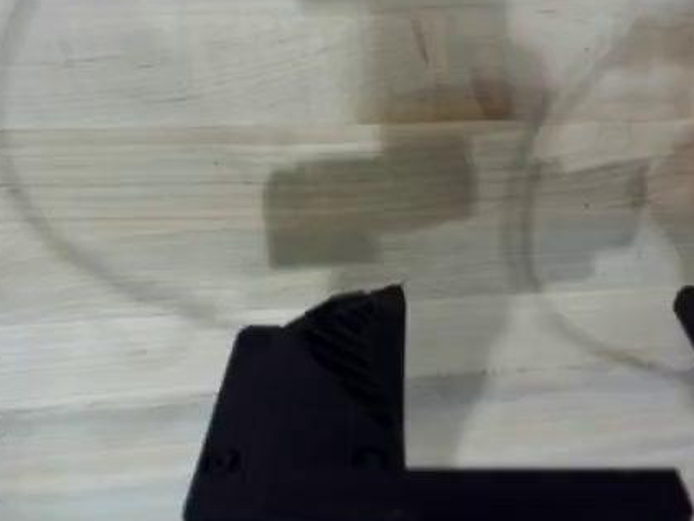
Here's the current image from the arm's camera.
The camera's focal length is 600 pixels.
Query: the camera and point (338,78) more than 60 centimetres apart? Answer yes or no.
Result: No.
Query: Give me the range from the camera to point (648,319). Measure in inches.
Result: Depth: 12.7 inches.
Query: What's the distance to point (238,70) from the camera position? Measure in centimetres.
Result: That's 26.5 centimetres.
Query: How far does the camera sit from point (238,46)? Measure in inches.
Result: Looks like 10.3 inches.
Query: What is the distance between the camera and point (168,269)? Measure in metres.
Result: I'd estimate 0.297 metres.
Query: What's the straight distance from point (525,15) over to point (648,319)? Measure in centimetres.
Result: My estimate is 17.9 centimetres.
